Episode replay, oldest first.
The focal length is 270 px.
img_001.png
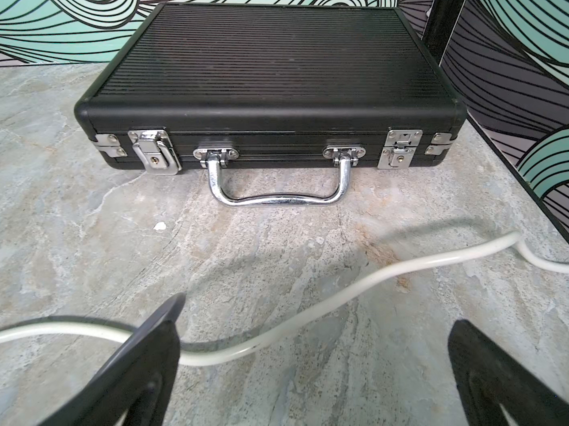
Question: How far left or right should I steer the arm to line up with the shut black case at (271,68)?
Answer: Left 3.7 centimeters

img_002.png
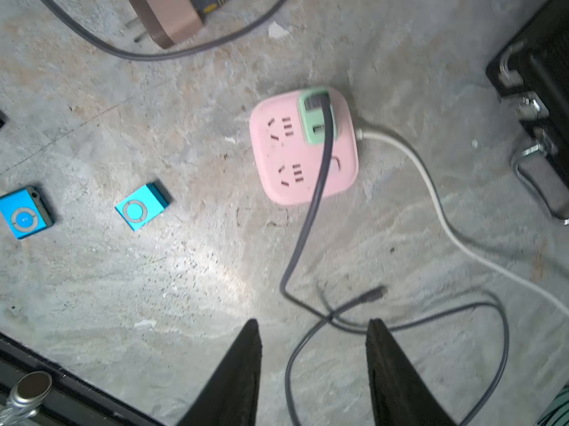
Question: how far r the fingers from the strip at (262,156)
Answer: 18.2 centimeters

